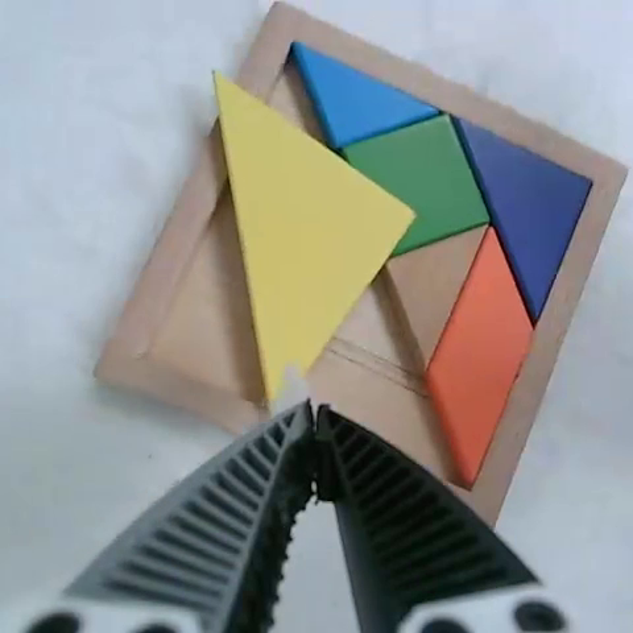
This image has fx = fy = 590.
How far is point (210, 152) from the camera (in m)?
0.172
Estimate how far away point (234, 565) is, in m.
0.084
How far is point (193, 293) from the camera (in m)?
0.168
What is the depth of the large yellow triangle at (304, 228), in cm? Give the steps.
Real span ~ 4.9 cm
Opposite edges: (239, 239), (411, 210)
Apparent span = sqrt((411 - 239)**2 + (239 - 210)**2) = 174 px
Distance = focal length * real span / apparent span = 590 * 4.9 / 174 = 16.6 cm
